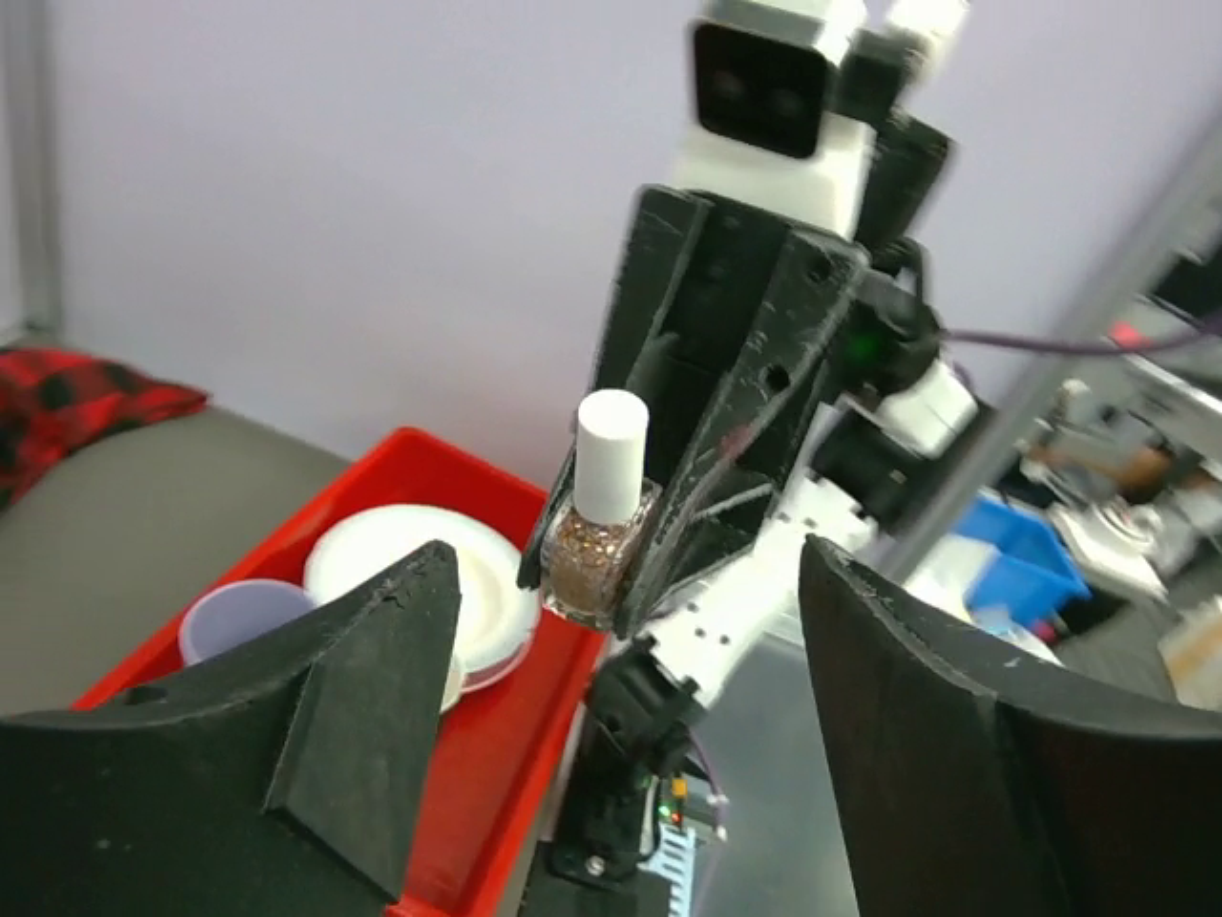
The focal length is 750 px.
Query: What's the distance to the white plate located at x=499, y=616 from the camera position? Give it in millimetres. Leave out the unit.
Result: 692
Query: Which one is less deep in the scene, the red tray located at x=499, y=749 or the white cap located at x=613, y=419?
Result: white cap
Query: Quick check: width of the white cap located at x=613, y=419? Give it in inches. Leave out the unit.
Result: 0.6
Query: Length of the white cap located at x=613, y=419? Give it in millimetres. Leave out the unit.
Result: 33
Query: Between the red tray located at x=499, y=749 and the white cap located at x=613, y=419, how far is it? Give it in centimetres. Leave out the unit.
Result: 53.2
